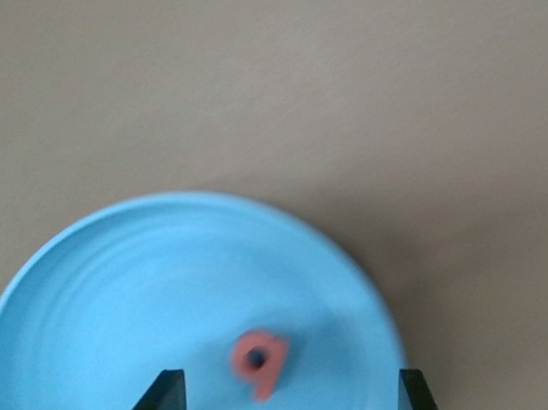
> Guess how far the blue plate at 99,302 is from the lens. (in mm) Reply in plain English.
Roughly 238 millimetres.
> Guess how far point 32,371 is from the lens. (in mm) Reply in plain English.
About 237 millimetres from the camera.
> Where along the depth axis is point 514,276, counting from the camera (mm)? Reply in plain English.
It's about 227 millimetres away.
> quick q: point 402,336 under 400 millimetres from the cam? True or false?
True
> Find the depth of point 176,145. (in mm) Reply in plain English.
I'd estimate 235 millimetres.
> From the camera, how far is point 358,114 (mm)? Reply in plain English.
The camera is 226 millimetres from point 358,114.
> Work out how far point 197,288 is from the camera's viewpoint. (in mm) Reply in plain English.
It's about 234 millimetres away.
